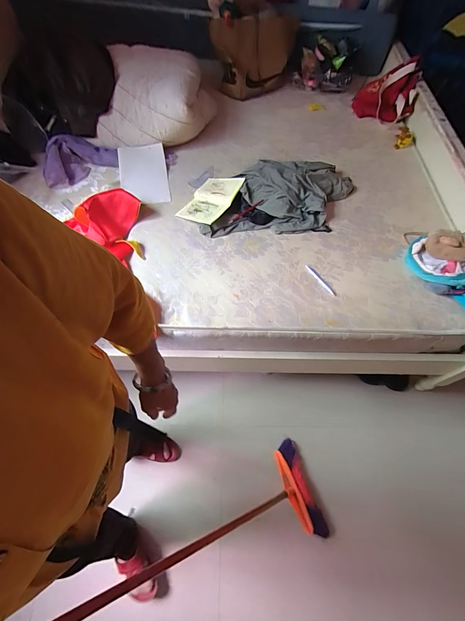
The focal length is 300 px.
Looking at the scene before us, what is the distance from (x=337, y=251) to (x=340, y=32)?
3.104 ft

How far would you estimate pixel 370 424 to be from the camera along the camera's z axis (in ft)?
4.065

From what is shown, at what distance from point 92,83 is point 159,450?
4.446 feet

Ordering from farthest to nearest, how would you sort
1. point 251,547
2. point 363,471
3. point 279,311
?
point 363,471 > point 251,547 > point 279,311

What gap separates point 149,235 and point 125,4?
103.1 centimetres

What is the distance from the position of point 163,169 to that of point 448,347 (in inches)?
46.34

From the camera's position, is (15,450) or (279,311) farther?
(279,311)

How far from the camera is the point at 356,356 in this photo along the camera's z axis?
1000mm

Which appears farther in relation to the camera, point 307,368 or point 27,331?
point 307,368

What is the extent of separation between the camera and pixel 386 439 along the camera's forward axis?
3.963ft

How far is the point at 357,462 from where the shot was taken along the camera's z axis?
118.2 cm

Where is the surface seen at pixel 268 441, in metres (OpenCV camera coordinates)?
(0.144, 0.528, 1.185)

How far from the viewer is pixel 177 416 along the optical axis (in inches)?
44.18

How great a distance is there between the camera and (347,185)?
1.168 metres

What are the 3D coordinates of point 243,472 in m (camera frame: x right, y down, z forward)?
(0.041, 0.619, 1.123)

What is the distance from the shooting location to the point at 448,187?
1078 millimetres

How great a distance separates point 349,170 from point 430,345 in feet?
2.493

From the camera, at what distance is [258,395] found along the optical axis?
1.295 meters

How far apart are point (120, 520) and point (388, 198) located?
1535mm

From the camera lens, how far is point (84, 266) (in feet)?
0.960

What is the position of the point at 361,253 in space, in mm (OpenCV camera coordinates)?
(447, -196, 1040)

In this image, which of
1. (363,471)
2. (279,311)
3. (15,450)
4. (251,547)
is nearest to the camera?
(15,450)

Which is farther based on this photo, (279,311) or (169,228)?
(169,228)
